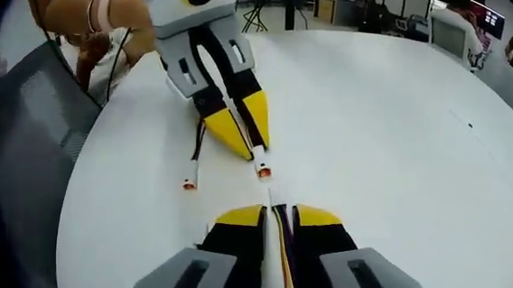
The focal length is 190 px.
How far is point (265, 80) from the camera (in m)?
0.28
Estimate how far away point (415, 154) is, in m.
0.17
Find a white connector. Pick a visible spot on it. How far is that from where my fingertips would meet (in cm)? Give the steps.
Where the fingertips would meet: at (290, 200), depth ≈ 12.8 cm
White connector: at (263, 170), depth ≈ 15.6 cm
Ahead = object depth - fingertip depth = 15.6 - 12.8 = 2.8 cm
Right of the fingertips ≈ -2.1 cm
Down from the fingertips ≈ -1.6 cm
Total distance = √(ahead² + right² + down²) = √(2.8² + (-2.1)² + (-1.6)²) = 3.8 cm
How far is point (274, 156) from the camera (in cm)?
16.9
